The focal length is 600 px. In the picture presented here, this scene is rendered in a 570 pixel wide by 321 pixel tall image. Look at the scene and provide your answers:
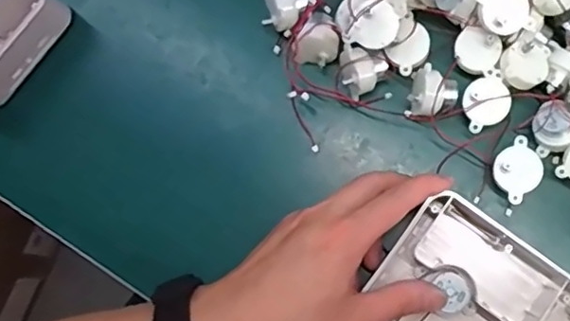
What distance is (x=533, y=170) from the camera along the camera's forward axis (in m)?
0.378

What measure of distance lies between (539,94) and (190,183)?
0.272 metres

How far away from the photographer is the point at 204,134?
1.543 ft

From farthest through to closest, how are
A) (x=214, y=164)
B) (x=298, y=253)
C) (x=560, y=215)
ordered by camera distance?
(x=214, y=164), (x=560, y=215), (x=298, y=253)

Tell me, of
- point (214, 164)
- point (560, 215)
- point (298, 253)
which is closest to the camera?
point (298, 253)

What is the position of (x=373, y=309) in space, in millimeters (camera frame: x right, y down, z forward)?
(52, 86, 342)

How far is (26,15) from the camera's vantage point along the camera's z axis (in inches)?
17.33

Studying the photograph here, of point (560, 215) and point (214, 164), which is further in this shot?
point (214, 164)

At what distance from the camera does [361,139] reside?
1.400 ft

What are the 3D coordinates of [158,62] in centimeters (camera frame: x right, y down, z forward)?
(-9.1, -7.4, 46.6)

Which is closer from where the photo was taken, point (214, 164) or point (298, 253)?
point (298, 253)

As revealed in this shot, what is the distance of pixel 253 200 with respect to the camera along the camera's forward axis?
1.491ft

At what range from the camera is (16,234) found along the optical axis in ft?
3.489

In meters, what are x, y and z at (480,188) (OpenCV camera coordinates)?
(0.140, 0.020, 0.410)

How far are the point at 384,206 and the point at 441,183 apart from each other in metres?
0.046

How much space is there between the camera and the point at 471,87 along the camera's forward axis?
1.284ft

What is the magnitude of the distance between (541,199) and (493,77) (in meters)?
0.093

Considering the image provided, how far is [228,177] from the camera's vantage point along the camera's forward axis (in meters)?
0.466

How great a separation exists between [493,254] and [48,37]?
1.172ft

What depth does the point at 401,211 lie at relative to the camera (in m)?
0.355

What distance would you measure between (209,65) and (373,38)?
0.135 m

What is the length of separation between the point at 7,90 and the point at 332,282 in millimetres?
286
